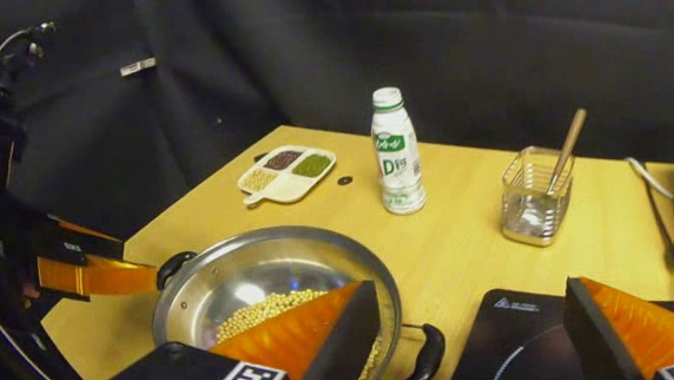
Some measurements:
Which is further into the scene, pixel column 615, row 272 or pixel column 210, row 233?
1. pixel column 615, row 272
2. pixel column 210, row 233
2
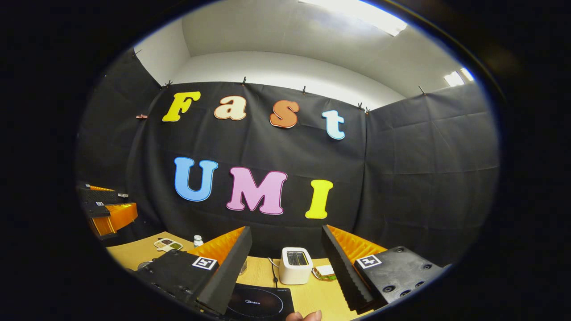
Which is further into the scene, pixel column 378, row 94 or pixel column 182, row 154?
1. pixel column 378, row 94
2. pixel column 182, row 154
1
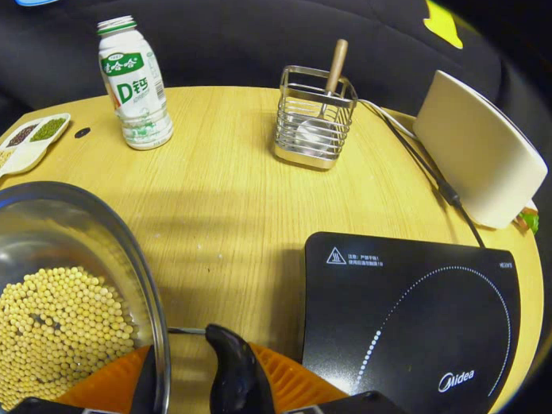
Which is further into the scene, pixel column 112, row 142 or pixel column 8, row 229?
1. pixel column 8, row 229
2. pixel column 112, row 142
2
